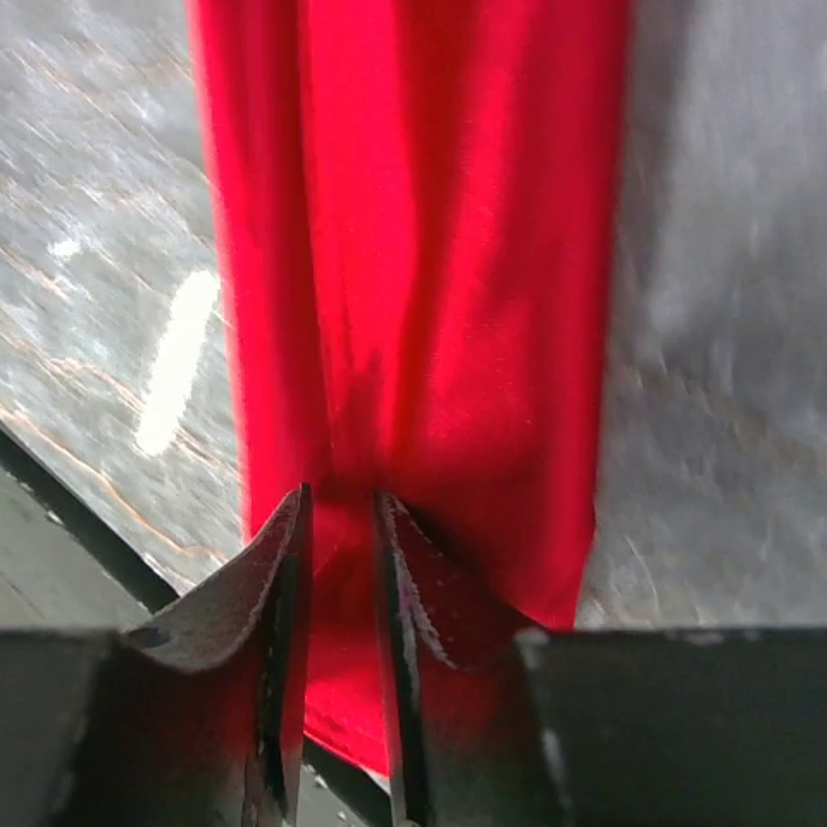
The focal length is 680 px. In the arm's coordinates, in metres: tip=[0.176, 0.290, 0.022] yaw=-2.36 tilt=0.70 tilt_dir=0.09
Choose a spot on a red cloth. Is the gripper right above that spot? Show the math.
Red cloth: at (414, 154)
Going straight down, the gripper lands at: (353, 500)
Error right in the picture ≈ 0.012 m
Error up in the picture ≈ 0.073 m
Picture right, in the arm's axes = (cos(yaw), sin(yaw)) = (cos(-2.36), sin(-2.36)) = (-0.710, -0.704)
Picture up, in the arm's axes = (-sin(yaw), cos(yaw)) = (0.704, -0.710)
Move = error right * picture right + error up * picture up = 0.012 * (-0.710, -0.704) + 0.073 * (0.704, -0.710) = (0.043, -0.060) m
New position = tip + move = (0.176, 0.290) + (0.043, -0.060) = (0.219, 0.230) m
Distance to move = sqrt(0.043^2 + (-0.060)^2) = 0.074 m
Lined up (within 0.02 m)? 0.074 >= 0.02, so no
